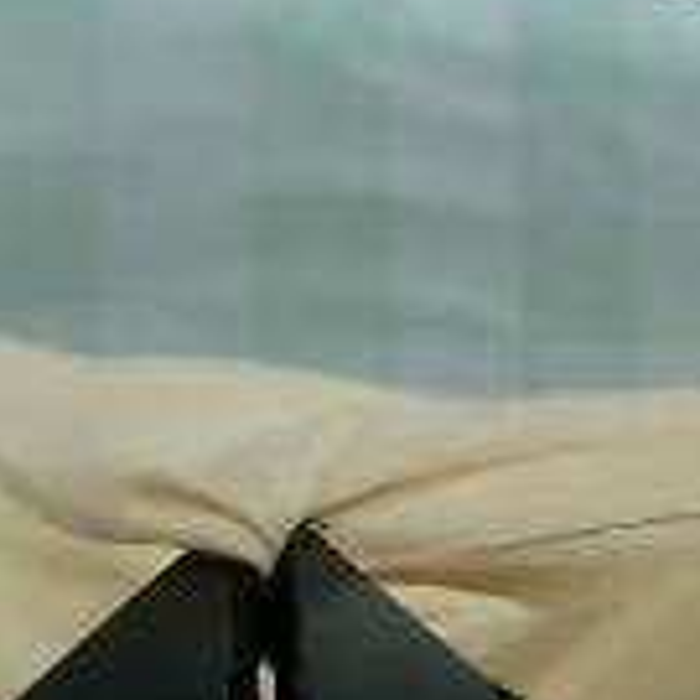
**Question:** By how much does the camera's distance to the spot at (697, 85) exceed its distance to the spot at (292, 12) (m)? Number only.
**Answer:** 0.051

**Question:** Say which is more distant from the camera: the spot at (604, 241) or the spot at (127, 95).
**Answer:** spot at (604, 241)

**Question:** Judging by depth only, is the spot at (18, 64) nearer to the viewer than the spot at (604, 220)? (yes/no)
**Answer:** Yes

